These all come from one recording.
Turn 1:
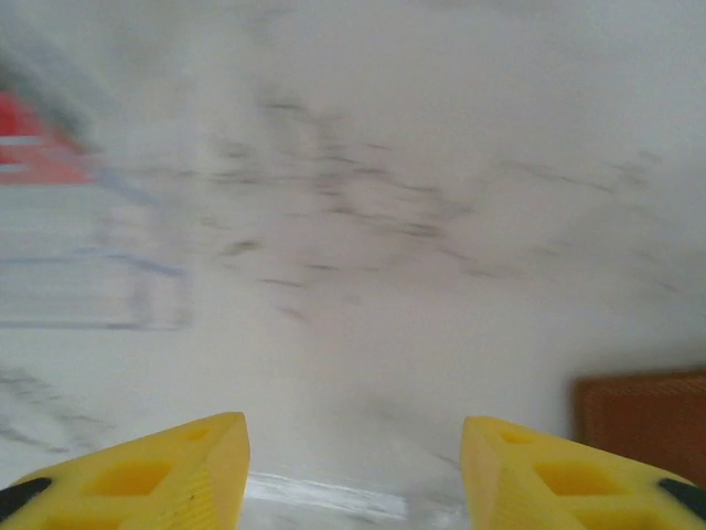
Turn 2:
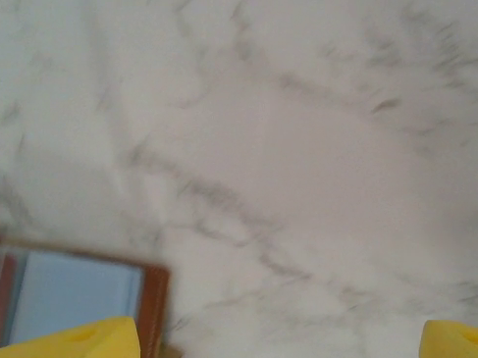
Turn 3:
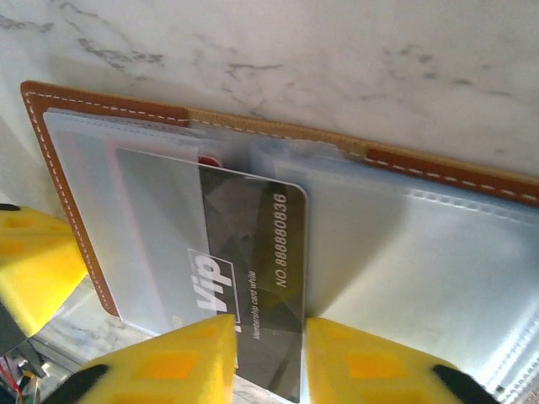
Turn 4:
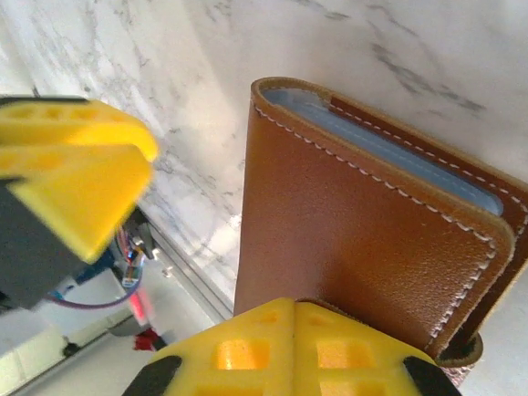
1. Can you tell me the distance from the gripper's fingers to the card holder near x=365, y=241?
1.2 in.
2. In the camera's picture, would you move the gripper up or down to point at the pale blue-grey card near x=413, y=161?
Up.
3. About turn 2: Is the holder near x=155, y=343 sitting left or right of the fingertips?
Left.
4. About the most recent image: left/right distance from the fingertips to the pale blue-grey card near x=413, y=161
1.0 in right.
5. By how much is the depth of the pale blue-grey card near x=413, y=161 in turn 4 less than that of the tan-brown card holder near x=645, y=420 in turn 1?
3.2 in.
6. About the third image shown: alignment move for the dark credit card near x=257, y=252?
0.1 in left / 1.0 in up.
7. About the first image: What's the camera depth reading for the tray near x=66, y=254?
6.9 in.
